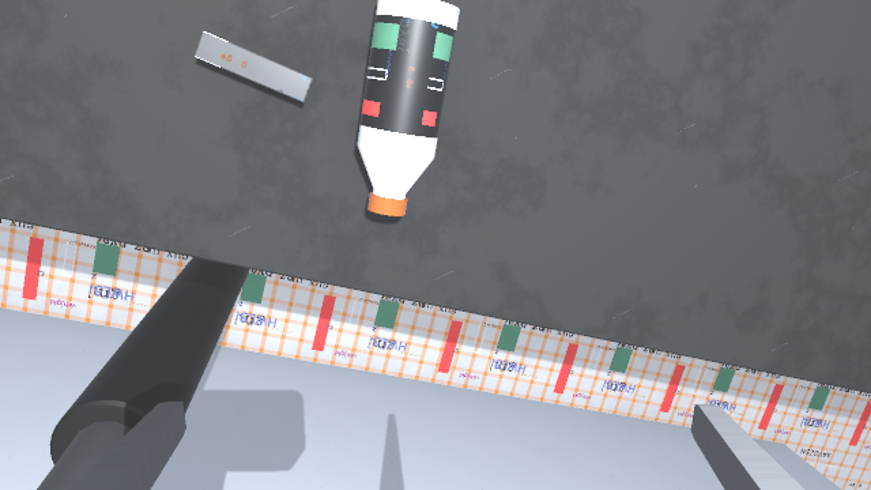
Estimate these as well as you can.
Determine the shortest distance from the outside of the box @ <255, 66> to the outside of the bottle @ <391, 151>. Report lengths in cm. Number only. 4
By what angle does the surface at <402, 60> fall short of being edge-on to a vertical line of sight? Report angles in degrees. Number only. 73
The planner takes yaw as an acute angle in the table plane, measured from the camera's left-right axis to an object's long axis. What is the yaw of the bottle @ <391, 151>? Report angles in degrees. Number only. 80
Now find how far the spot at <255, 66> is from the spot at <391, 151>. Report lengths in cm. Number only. 12
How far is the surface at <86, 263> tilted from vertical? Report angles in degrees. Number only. 90
